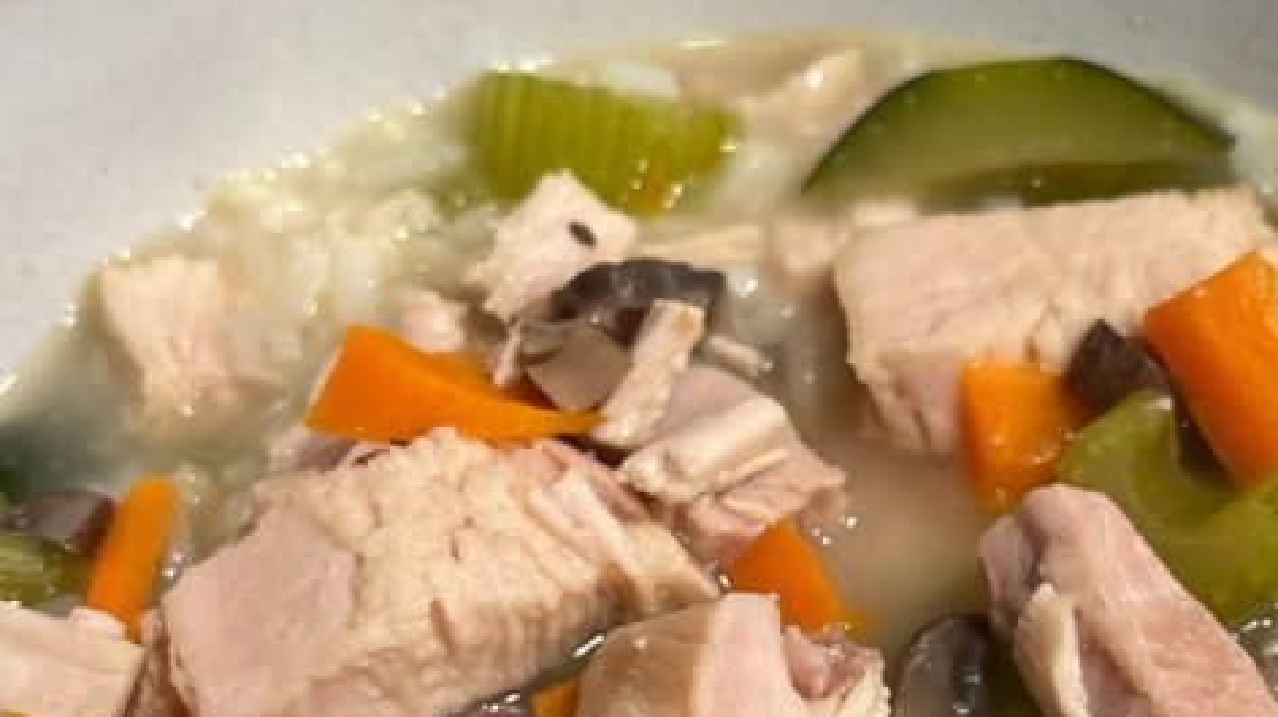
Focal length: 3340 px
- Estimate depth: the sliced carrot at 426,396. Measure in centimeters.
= 25.2
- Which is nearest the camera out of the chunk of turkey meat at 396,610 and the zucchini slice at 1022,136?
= chunk of turkey meat
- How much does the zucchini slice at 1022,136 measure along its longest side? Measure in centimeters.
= 3.3
